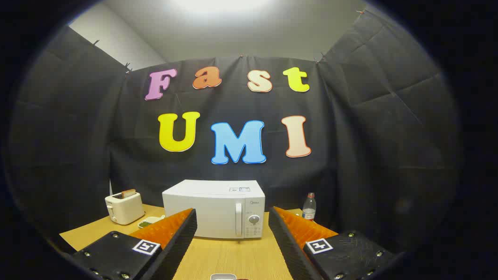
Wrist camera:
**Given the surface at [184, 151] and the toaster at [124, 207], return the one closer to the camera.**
the toaster at [124, 207]

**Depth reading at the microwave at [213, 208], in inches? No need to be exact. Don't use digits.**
nineteen inches

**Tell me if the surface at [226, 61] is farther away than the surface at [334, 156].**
yes

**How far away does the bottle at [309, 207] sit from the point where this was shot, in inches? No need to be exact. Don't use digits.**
twenty-one inches

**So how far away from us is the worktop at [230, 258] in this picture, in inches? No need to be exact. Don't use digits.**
fourteen inches

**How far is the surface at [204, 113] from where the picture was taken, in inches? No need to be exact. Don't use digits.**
thirty-nine inches

